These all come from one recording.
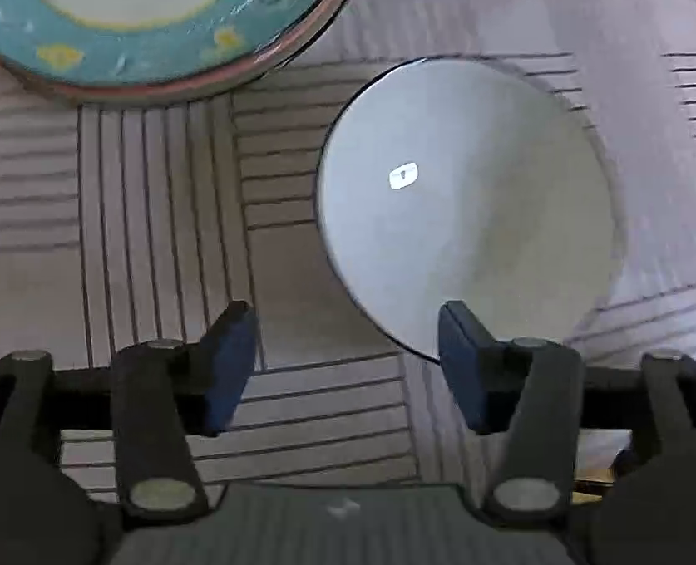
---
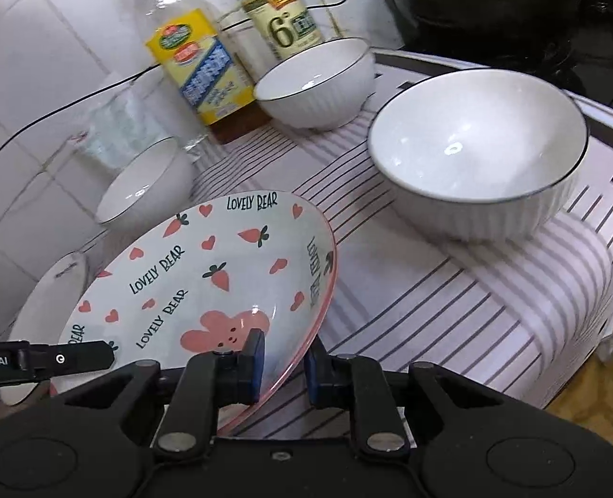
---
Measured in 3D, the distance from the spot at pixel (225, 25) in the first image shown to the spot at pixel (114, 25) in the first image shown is 2 in.
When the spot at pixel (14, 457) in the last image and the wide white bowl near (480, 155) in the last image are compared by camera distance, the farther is the wide white bowl near (480, 155) in the last image.
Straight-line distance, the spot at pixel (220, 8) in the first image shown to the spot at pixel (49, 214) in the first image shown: 4 in.
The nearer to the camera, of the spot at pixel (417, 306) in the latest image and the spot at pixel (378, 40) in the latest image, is the spot at pixel (417, 306) in the latest image.
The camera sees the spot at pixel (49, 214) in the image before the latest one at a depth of 9 in.
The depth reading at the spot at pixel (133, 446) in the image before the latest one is 3 in.
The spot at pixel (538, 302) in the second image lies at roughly 5 in from the camera.
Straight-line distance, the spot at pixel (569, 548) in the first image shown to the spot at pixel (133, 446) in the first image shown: 2 in.
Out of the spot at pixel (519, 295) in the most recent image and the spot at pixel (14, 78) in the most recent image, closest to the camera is the spot at pixel (519, 295) in the most recent image.
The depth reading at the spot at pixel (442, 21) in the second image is 12 in.
